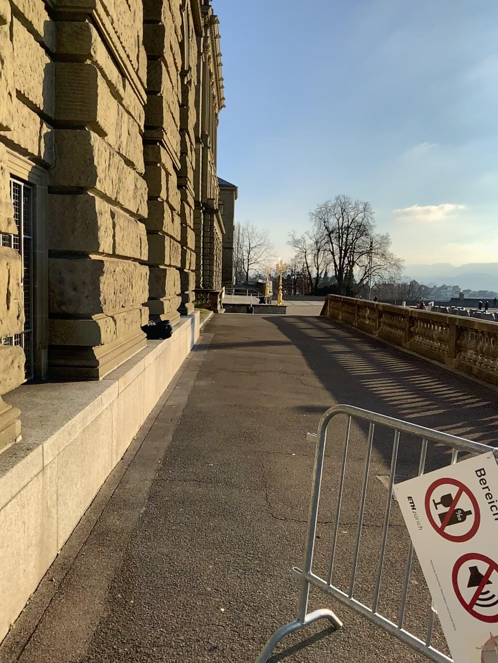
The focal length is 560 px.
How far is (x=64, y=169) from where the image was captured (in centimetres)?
450

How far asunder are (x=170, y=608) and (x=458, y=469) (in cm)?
160

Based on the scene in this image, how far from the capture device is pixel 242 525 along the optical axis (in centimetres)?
364

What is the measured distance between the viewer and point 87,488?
3.46m

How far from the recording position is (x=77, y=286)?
15.0ft

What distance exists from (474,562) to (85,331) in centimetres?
354

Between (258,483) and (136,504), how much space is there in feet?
3.18

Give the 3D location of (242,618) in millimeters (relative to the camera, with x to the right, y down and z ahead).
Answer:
(-30, 1367, 2703)

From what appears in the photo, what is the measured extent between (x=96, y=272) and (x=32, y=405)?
5.66 ft

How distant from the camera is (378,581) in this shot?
3.10 m

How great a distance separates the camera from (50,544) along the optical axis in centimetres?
292

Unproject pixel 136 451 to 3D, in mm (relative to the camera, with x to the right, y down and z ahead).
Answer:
(-980, 1040, 4917)

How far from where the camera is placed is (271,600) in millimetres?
2858

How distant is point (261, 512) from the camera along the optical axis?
3.85 meters

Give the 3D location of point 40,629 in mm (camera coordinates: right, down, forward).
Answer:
(-925, 1321, 2521)

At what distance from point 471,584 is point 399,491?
384 millimetres

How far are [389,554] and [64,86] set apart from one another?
13.4 feet

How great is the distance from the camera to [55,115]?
14.3ft
